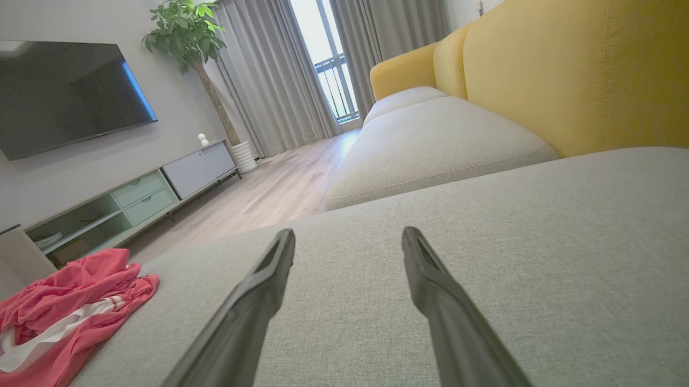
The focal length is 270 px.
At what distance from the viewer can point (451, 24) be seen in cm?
282.1

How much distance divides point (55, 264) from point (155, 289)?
1.917 meters

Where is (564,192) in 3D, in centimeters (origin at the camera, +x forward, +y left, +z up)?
(31.4, -26.6, 2.7)

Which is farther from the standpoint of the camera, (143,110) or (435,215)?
(143,110)

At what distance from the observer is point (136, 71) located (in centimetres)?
250.9

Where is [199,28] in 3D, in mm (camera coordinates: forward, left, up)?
(2784, 1564, 2014)

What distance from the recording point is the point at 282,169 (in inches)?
114.73

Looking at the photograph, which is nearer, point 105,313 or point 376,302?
point 376,302

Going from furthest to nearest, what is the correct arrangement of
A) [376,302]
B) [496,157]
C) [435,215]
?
[496,157] → [435,215] → [376,302]

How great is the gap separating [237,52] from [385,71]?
7.463 ft

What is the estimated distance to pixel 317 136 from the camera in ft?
12.884

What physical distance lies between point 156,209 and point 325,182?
1394 millimetres

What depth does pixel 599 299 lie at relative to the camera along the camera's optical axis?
18.7 centimetres

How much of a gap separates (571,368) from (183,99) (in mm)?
3766

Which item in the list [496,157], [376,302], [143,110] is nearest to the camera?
[376,302]

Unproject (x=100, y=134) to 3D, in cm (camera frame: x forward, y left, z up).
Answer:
(204.3, 195.2, 64.3)

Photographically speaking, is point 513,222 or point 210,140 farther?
point 210,140

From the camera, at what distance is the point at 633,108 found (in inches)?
17.07

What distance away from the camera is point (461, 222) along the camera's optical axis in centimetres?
31.7

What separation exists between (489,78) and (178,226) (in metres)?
2.378

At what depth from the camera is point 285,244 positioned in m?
0.098

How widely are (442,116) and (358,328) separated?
0.944 meters

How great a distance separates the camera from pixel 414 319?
222 mm
